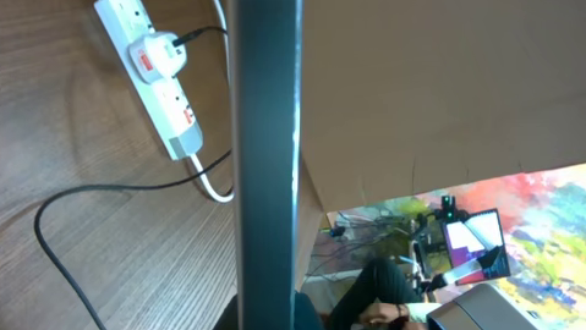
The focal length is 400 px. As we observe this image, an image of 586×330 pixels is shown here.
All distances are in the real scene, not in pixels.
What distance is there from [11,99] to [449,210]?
2.492 metres

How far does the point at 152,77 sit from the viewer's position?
438 millimetres

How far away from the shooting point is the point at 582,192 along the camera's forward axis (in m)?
2.289

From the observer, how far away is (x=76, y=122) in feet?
1.229

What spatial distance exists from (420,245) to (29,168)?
2.256 m

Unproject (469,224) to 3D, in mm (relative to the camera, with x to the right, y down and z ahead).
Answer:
(1035, 351, 2367)

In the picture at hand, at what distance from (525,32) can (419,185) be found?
358 mm

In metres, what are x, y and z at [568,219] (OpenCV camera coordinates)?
(1.608, 0.320, 2.363)

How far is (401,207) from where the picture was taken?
8.242ft

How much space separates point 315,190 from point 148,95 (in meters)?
0.564

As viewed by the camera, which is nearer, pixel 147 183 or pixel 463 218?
pixel 147 183

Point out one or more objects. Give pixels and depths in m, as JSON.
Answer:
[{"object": "brown board", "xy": [471, 61], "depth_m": 0.759}, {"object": "white plug", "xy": [155, 56], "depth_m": 0.428}, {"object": "grey bar", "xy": [267, 136], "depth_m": 0.053}]

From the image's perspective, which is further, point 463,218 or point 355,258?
point 355,258

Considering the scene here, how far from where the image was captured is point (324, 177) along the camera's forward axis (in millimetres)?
945

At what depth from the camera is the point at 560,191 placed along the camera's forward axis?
7.594 ft

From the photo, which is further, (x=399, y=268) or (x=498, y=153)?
(x=399, y=268)

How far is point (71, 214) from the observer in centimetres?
34.8

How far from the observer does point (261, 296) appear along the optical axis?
0.061 meters
